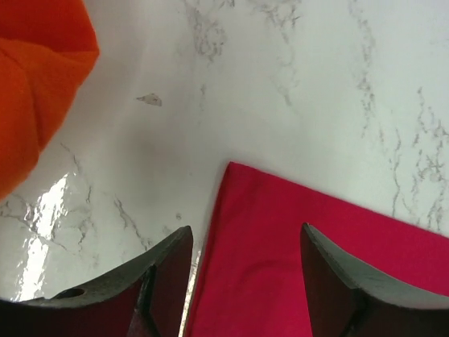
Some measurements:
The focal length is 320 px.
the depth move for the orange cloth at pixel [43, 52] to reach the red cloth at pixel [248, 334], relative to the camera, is farther
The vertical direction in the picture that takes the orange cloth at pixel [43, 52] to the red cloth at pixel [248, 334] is down.
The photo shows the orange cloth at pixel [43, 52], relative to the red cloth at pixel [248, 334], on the left.
